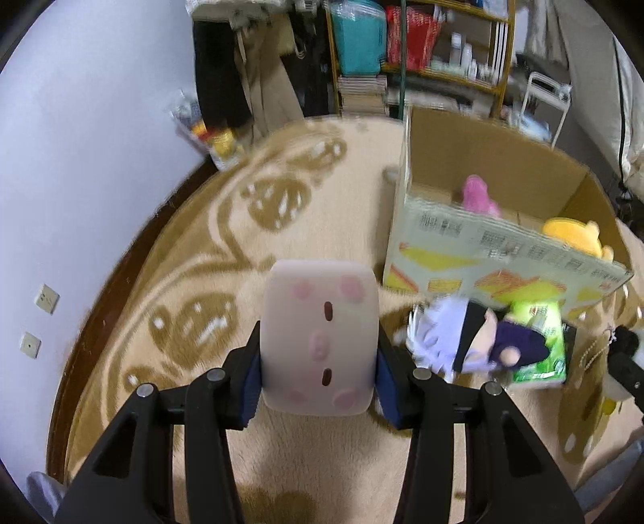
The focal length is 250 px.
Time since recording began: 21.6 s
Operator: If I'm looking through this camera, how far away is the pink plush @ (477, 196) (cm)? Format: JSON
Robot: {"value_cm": 20.7}
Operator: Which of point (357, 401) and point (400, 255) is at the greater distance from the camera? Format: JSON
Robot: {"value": "point (400, 255)"}
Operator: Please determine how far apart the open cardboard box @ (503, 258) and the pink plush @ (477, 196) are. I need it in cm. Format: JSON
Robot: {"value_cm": 10.7}
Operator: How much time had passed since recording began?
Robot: 21.6 seconds had passed since recording began.
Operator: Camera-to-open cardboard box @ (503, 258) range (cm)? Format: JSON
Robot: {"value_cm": 13.1}
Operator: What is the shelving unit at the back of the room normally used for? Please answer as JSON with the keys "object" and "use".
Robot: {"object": "shelving unit", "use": "storing and organising household items"}
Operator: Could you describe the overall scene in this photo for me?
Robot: Two black gripper fingers with blue parts hold a soft-looking pale pink object with a simple face over a bed or table covered in a beige and brown patterned cloth. To the right are an open cardboard box with colourful toys inside, a doll with purple hair and a green packet. Behind them are hanging clothes and a shelf packed with household items.
